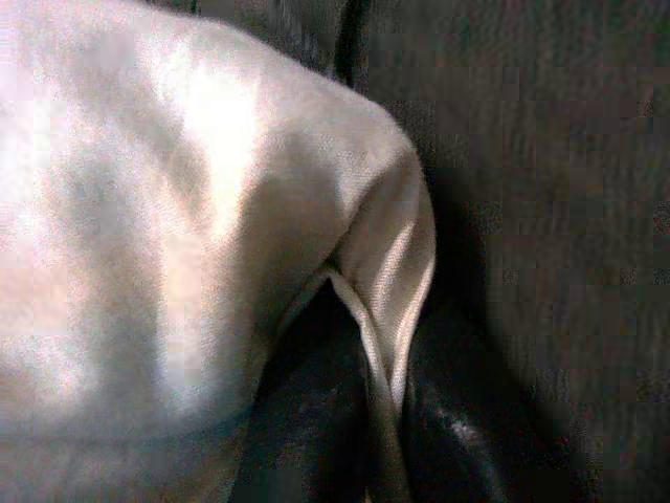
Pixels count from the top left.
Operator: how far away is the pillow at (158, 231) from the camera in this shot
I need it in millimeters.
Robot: 64mm
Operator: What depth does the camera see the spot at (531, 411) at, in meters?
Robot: 0.069m
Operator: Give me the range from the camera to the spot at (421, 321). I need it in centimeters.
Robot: 7.0cm
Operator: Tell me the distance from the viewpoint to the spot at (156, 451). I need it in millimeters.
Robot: 70mm
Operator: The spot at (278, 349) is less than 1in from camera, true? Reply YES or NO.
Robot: NO
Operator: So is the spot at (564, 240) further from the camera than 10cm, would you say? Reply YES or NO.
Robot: NO
